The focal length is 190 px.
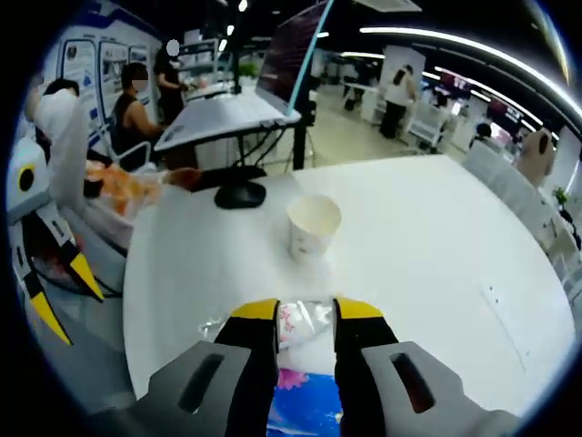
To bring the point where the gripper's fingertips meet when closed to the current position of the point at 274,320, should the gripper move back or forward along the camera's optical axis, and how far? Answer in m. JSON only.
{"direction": "back", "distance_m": 0.048}

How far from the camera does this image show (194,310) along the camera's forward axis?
0.195 metres

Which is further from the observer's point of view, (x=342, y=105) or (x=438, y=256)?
(x=342, y=105)

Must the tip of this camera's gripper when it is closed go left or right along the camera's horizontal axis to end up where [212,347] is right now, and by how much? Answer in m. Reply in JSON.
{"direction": "left", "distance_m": 0.043}

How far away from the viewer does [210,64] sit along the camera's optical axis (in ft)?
9.159

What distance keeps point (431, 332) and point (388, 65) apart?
4265 millimetres

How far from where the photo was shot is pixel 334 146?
246.5 cm

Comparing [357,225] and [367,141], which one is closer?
[357,225]

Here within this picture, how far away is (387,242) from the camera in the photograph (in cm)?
30.3

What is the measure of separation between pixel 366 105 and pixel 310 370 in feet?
13.660

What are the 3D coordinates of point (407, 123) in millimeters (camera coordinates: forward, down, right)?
(2389, -1367, 1630)

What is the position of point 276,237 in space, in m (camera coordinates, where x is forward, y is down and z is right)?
(0.299, 0.038, -0.038)

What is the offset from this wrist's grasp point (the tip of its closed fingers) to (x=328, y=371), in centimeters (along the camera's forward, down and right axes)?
(3.0, 12.0, 1.9)

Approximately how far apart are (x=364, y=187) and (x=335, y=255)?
0.686ft

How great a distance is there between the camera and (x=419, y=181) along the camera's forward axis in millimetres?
474

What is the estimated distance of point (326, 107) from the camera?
407.4cm

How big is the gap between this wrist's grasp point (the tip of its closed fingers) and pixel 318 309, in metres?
0.066

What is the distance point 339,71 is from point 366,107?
138.3 centimetres

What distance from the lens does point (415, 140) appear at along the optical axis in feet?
8.489

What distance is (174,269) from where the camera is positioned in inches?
9.21

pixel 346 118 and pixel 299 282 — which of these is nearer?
pixel 299 282

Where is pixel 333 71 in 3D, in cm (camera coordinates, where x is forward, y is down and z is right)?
(372.3, -343.8, 78.2)

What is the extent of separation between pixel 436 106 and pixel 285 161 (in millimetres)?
2466

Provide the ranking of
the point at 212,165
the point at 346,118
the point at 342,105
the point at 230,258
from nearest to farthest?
the point at 230,258, the point at 212,165, the point at 346,118, the point at 342,105

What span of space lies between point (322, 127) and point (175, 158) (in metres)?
2.436

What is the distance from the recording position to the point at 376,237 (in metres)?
0.312

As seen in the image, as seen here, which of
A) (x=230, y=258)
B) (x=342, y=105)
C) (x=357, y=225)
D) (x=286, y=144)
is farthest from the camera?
(x=342, y=105)
